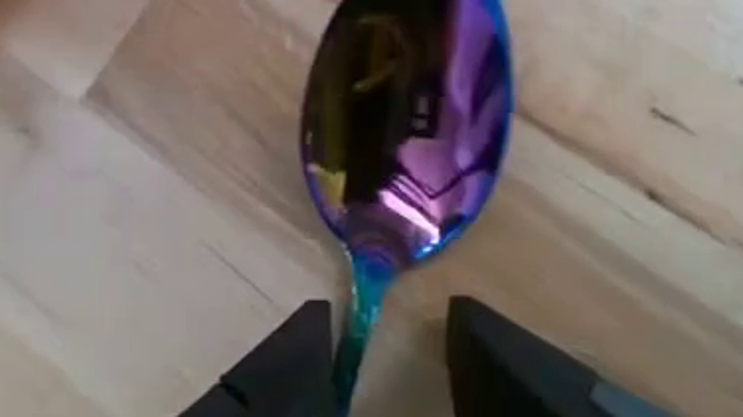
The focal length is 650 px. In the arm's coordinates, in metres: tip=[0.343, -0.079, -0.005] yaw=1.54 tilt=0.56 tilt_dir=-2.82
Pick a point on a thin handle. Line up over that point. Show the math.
Thin handle: at (356, 325)
Spot straight below the gripper: (398, 325)
Gap right in the image ≈ -0.007 m
Gap up in the image ≈ 0.000 m
Image right, in the arm's axes = (cos(yaw), sin(yaw)) = (cos(1.54), sin(1.54)) = (0.031, 1.000)
Image up, in the arm's axes = (-sin(yaw), cos(yaw)) = (-1.000, 0.031)
Move = gap right × image right + gap up × image up = -0.007 × (0.031, 1.000) + 0.000 × (-1.000, 0.031) = (0.000, -0.007) m
Target = tip + move = (0.343, -0.079) + (0.000, -0.007) = (0.343, -0.086) m
Length of the move = √(0.000² + (-0.007)²) = 0.007 m
Lined up to begin with (within 0.02 m)? 0.007 < 0.02, so yes
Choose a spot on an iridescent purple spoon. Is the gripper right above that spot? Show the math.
Iridescent purple spoon: at (408, 95)
Spot straight below the gripper: (398, 325)
Gap right in the image ≈ 0.004 m
Gap up in the image ≈ 0.036 m
Image right, in the arm's axes = (cos(yaw), sin(yaw)) = (cos(1.54), sin(1.54)) = (0.031, 1.000)
Image up, in the arm's axes = (-sin(yaw), cos(yaw)) = (-1.000, 0.031)
Move = gap right × image right + gap up × image up = 0.004 × (0.031, 1.000) + 0.036 × (-1.000, 0.031) = (-0.036, 0.005) m
Target = tip + move = (0.343, -0.079) + (-0.036, 0.005) = (0.307, -0.074) m
Length of the move = √((-0.036)² + 0.005²) = 0.036 m
Lined up (within 0.02 m)? 0.036 ≥ 0.02, so no
